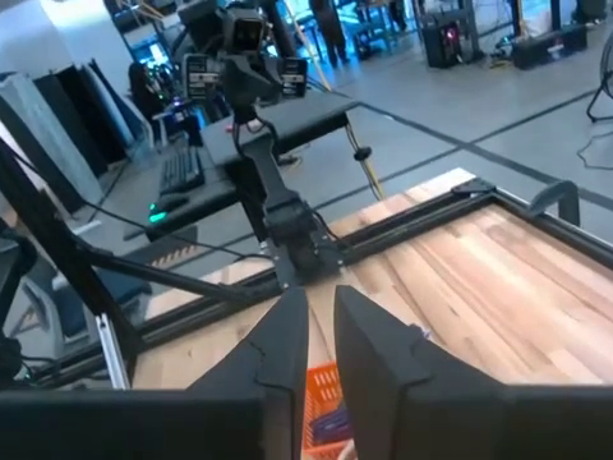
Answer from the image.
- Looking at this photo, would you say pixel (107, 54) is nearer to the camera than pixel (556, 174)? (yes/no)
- No.
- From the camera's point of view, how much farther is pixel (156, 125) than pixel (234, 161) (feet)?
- Approx. 11.8 feet.
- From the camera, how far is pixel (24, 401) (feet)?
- Approx. 0.1 feet.
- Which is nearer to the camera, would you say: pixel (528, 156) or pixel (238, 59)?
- Pixel (238, 59).
